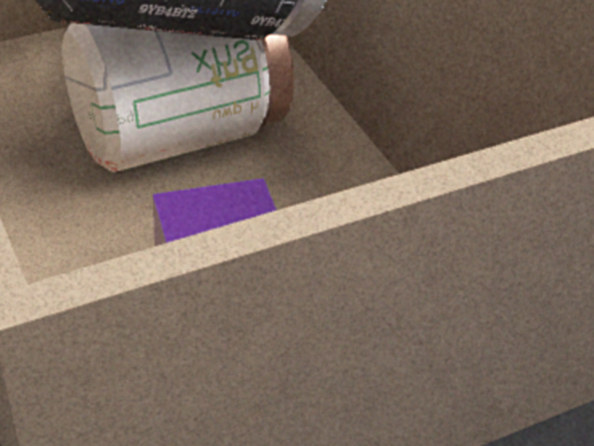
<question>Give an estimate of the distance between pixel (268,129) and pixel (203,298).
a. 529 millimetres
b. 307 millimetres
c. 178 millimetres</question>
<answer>b.</answer>
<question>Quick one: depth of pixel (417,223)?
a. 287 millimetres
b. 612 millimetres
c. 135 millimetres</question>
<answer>a.</answer>
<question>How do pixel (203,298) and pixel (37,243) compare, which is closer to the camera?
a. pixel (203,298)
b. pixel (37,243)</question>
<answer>a.</answer>
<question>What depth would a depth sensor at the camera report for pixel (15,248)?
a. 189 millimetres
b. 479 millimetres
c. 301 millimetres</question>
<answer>b.</answer>
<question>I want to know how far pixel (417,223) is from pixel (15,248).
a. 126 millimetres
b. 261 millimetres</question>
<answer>b.</answer>
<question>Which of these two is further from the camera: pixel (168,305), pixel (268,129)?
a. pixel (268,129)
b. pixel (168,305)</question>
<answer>a.</answer>
